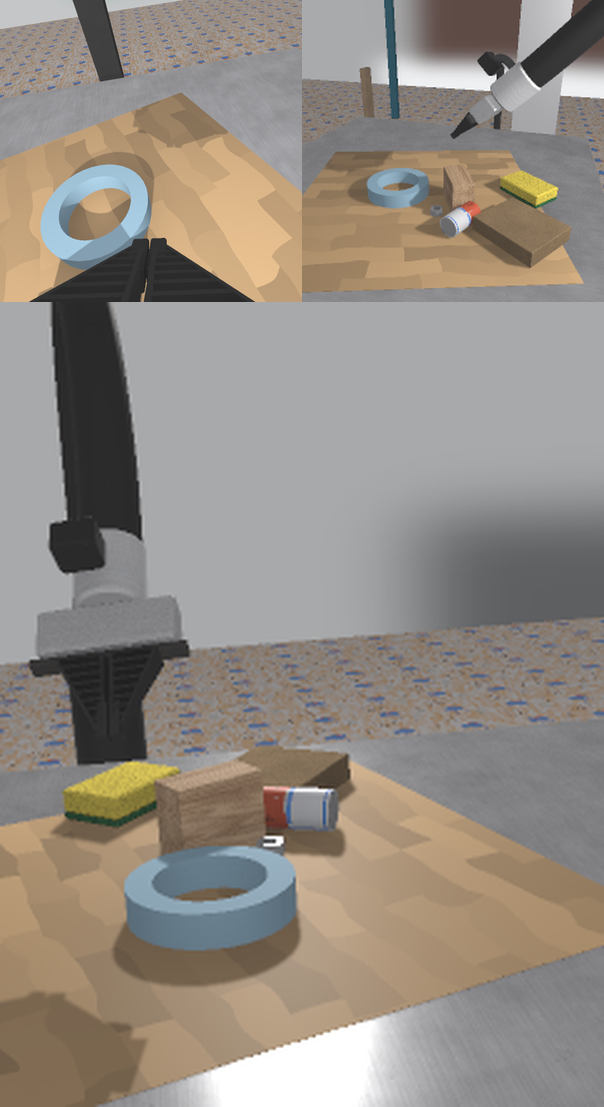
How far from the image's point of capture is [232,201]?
0.792 feet

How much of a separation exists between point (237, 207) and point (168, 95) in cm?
25.3

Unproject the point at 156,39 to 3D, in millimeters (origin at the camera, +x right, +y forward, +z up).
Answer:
(74, 2641, 1324)

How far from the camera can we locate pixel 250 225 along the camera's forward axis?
0.219 metres

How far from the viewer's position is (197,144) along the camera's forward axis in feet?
1.025

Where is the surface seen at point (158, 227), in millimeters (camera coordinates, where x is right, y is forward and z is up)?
(8, 234, -82)

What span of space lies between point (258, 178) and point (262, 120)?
0.116 m

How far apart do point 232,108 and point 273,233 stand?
0.702 feet

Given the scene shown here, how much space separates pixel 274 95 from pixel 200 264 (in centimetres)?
30.9

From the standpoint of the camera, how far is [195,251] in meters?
0.211

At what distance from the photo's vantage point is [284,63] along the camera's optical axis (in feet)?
1.446

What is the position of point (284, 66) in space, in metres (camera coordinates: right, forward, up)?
(0.272, 0.432, 0.172)

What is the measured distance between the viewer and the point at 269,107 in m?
0.348

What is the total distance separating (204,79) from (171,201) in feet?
0.940

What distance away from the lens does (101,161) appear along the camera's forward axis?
31.7cm

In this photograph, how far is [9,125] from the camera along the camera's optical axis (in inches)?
16.44

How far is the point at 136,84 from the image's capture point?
46.2 centimetres
